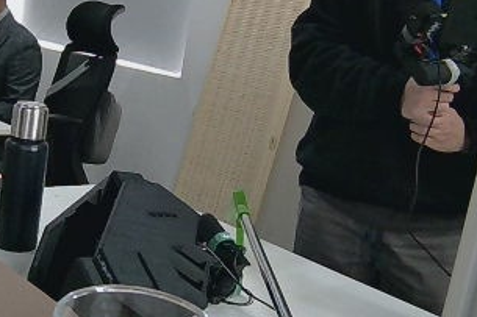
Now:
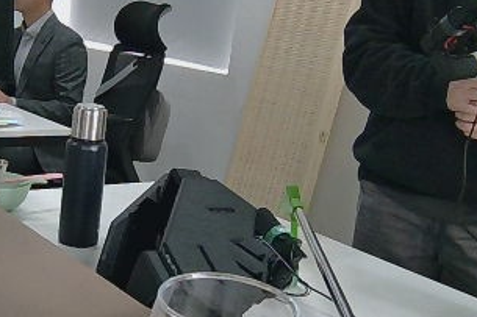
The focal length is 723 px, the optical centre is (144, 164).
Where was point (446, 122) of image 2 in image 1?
[397, 127]
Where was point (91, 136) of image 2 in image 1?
[31, 136]
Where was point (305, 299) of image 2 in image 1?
[247, 308]
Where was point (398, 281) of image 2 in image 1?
[342, 290]
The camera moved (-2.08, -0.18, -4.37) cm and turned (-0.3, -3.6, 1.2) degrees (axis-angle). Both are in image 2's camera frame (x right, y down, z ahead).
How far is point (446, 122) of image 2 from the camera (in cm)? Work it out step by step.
Match in image 1: (397, 127)
Lens distortion: small
With the camera's turn undone = (397, 127) rotated by (0.3, 3.6, -1.2) degrees = (448, 116)
Parallax in y = 116 - 122 = -6 px, too small to triangulate
Estimated depth ≈ 130.1 cm
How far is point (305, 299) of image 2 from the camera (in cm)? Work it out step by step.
Match in image 1: (247, 308)
Lens distortion: small
With the camera's turn undone = (247, 308) rotated by (0.3, 3.6, -1.2) degrees = (297, 303)
Parallax in x = 297 - 305 = -8 px, too small to triangulate
Estimated depth ≈ 112.4 cm
